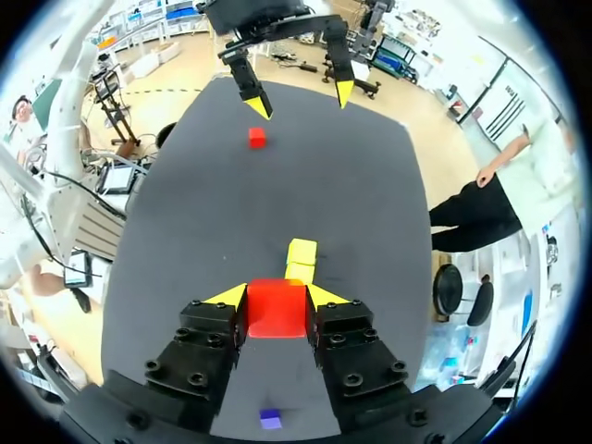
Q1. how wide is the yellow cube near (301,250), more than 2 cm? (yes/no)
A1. Yes.

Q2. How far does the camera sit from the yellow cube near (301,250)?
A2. Around 24.2 cm.

